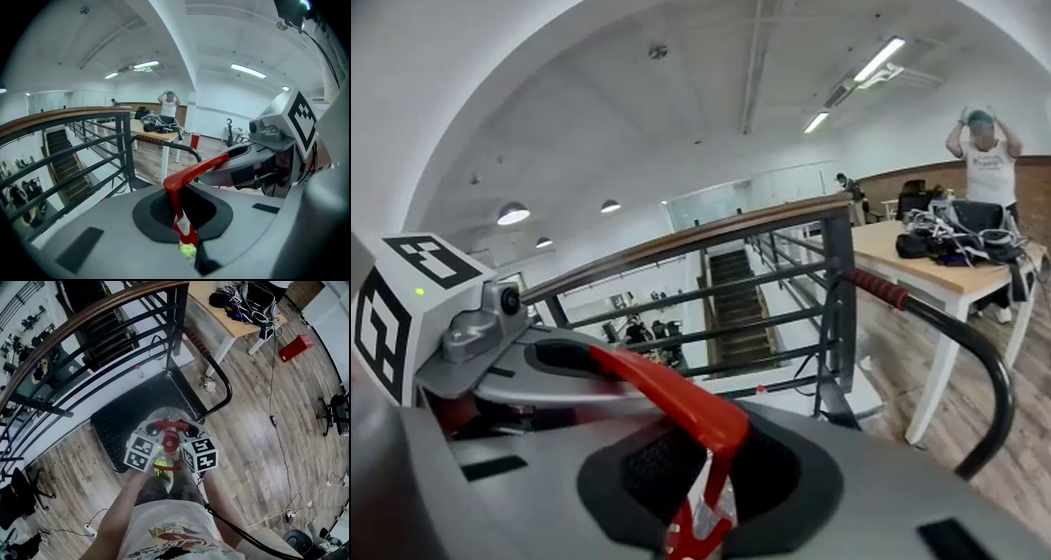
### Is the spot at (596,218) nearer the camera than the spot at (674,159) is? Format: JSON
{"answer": false}

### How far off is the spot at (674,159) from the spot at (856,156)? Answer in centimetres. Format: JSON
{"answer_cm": 528}

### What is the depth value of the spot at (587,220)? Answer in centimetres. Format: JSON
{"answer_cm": 658}

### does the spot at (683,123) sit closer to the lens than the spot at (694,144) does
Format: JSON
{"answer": true}

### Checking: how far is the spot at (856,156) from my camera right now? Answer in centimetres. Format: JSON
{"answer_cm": 463}

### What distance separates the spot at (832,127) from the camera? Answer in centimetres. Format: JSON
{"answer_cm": 488}

